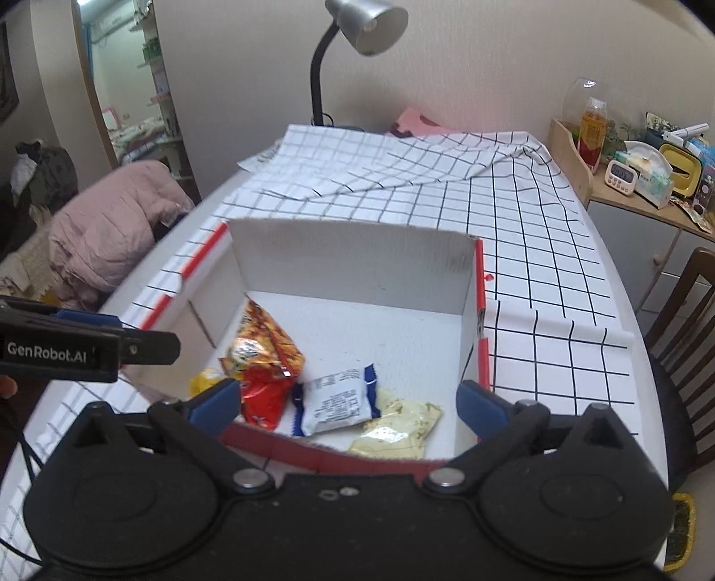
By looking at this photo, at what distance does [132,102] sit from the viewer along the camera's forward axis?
257.7 cm

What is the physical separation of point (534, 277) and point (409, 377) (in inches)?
9.32

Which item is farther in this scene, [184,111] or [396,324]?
[184,111]

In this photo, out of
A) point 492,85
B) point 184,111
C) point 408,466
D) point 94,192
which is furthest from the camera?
point 184,111

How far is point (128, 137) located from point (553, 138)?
12.456ft

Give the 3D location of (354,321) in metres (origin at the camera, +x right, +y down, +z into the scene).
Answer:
(0.003, 0.019, 0.375)

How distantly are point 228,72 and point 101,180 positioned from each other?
54.7 centimetres

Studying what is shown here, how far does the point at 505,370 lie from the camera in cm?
31.3

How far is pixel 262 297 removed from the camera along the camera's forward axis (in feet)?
1.352

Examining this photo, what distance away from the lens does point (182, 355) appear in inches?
11.87

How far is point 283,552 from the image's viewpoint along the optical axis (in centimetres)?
3.9

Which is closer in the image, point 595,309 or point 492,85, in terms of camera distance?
point 595,309

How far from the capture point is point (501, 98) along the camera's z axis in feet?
2.325

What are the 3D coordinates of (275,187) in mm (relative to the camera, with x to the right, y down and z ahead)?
(-147, -228, 609)

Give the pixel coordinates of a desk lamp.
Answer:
(357,40)

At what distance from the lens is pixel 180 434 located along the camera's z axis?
0.223ft

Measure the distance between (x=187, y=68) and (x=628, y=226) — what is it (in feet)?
4.511

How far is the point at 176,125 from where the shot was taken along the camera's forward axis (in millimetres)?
2424
